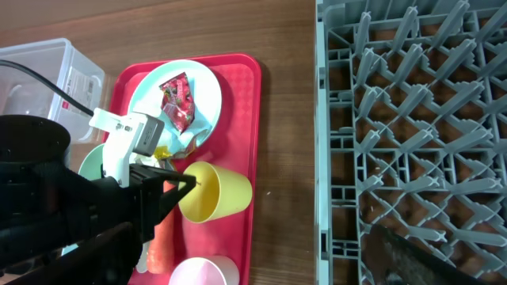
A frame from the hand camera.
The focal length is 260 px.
Based on the photo, which is farther from the gripper's fingertips: the carrot or the pink cup? -> the carrot
with the gripper stationary, does the red tray at (220, 237) need to move left to line up with it? Write 1 for yes and 0 for no. -> 0
In which vertical direction, as seen in the image, should the gripper move to get closer to the red tray at (220, 237)? -> down
